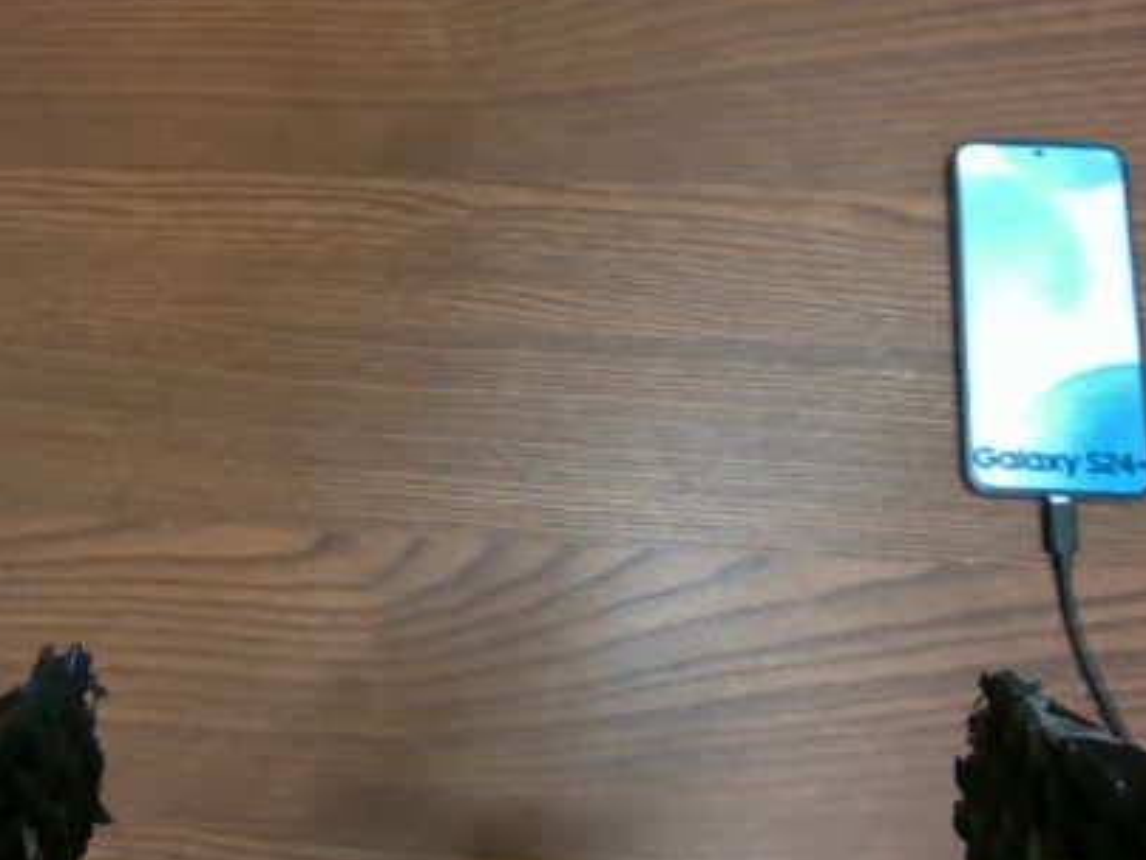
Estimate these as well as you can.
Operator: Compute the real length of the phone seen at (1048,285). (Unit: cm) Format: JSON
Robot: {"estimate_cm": 15.6}
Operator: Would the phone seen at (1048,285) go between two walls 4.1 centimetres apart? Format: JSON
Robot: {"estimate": false}
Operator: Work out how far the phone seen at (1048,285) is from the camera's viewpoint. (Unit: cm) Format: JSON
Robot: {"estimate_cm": 39.3}
